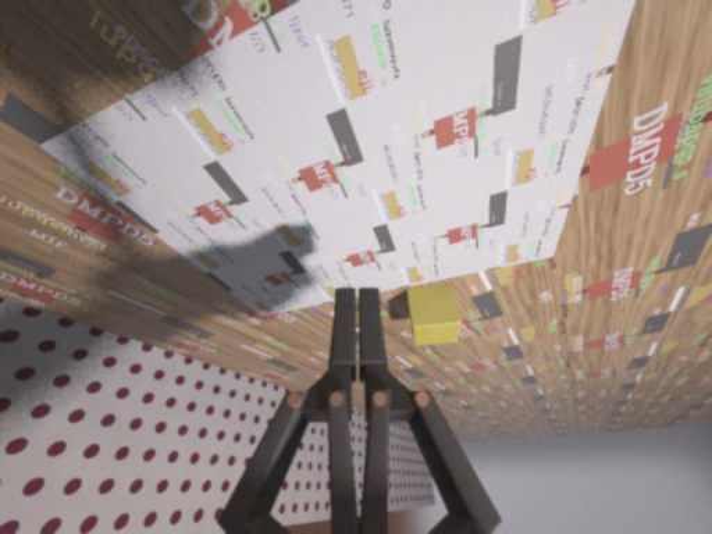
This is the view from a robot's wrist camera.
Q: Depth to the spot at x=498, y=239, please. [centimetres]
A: 20.7 cm from the camera.
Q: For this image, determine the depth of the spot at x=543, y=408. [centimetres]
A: Around 66.3 cm.
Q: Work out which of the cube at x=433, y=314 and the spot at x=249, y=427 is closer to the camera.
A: the cube at x=433, y=314
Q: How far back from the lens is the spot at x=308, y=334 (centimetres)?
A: 33.7 cm, roughly.
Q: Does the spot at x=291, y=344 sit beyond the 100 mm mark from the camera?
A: Yes.
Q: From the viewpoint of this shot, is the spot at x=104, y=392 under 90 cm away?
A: Yes.
